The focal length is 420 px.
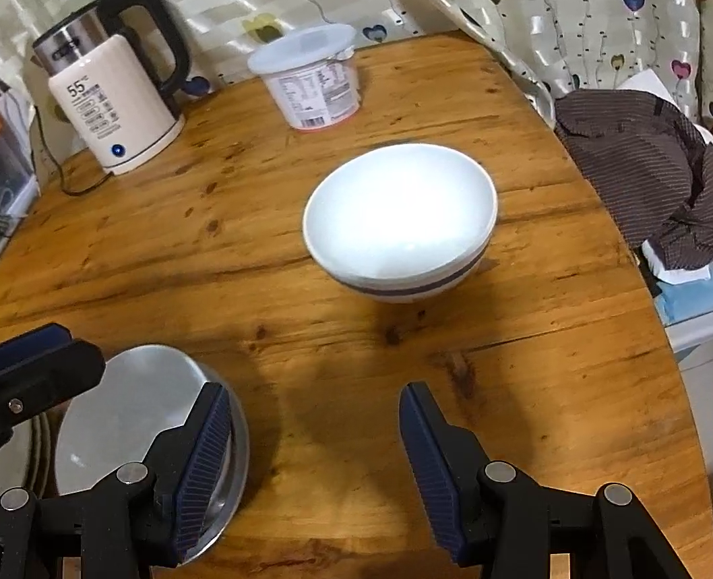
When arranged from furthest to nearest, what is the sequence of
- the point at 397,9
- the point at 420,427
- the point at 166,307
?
the point at 397,9 → the point at 166,307 → the point at 420,427

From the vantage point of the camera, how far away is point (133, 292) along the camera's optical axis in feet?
1.11

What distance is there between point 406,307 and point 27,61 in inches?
27.89

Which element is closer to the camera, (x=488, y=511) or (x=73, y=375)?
(x=488, y=511)

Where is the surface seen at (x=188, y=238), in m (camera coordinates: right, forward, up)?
(-0.157, 0.363, 0.048)

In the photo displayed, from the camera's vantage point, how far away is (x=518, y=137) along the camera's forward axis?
0.34 m

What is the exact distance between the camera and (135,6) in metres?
0.39

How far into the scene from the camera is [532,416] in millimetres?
200

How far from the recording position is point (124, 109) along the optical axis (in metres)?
0.44

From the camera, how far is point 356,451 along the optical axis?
0.21 metres

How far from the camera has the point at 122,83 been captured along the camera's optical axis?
16.59 inches

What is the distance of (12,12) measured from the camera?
0.38 meters

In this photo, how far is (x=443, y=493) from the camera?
3.09 inches

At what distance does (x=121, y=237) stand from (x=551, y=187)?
0.42m

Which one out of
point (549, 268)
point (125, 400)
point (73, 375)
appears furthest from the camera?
point (549, 268)

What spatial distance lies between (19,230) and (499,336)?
716 millimetres

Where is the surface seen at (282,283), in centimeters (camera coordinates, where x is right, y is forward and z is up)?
(-5.4, 29.9, 0.4)

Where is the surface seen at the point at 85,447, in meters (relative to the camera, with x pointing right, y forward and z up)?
(-0.145, 0.179, -0.088)

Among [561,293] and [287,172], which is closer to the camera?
[561,293]

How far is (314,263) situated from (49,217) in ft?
1.61

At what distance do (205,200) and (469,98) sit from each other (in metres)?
0.30

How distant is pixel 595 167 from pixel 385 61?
14.34 inches

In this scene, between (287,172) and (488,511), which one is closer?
(488,511)
